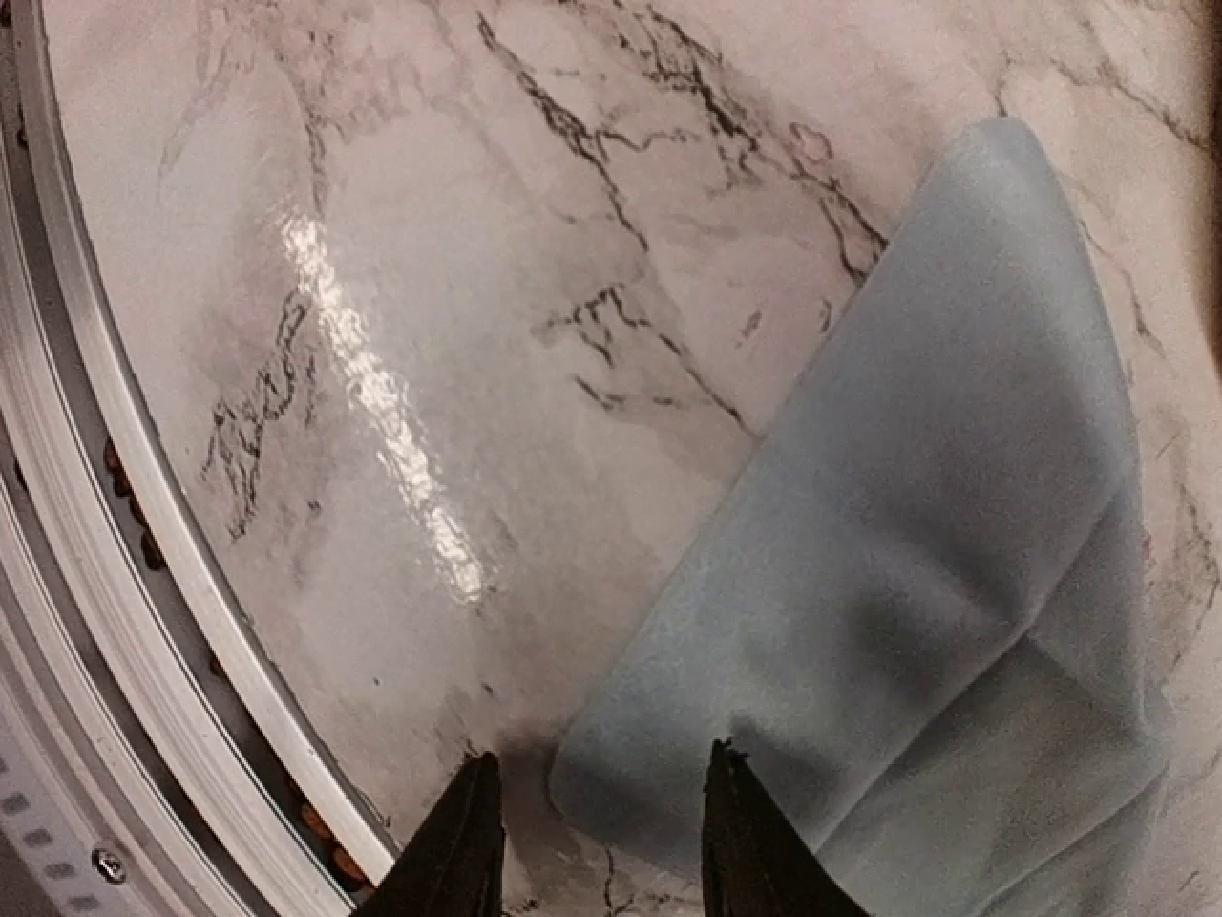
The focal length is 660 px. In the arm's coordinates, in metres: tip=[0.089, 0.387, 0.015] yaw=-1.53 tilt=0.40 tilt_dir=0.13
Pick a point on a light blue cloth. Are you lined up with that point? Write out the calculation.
Light blue cloth: pixel (902, 610)
Going straight down, the gripper lands at: (603, 776)
Error right in the image ≈ 0.046 m
Error up in the image ≈ 0.027 m
Image right, in the arm's axes = (cos(yaw), sin(yaw)) = (cos(-1.53), sin(-1.53)) = (0.041, -0.999)
Image up, in the arm's axes = (-sin(yaw), cos(yaw)) = (0.999, 0.041)
Move = error right * image right + error up * image up = 0.046 * (0.041, -0.999) + 0.027 * (0.999, 0.041) = (0.029, -0.045) m
Target = tip + move = (0.089, 0.387) + (0.029, -0.045) = (0.118, 0.342) m
Length of the move = sqrt(0.029^2 + (-0.045)^2) = 0.054 m
Lined up (within 0.02 m)? 0.054 >= 0.02, so no
